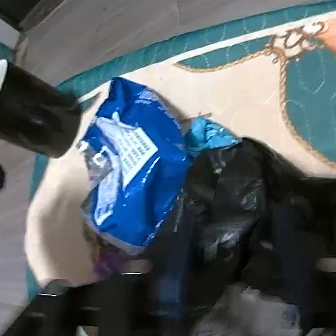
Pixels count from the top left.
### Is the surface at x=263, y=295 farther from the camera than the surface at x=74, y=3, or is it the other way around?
the surface at x=74, y=3

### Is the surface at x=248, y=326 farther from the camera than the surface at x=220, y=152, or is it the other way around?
the surface at x=220, y=152

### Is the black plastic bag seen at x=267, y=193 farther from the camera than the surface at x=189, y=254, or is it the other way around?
the black plastic bag seen at x=267, y=193

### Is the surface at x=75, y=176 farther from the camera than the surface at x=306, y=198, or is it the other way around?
the surface at x=75, y=176

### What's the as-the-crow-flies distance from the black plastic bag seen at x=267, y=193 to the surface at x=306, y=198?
2.1 cm

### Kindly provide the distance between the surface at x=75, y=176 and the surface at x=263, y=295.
25.4 cm

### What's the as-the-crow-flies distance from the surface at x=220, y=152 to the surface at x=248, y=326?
8.3 cm

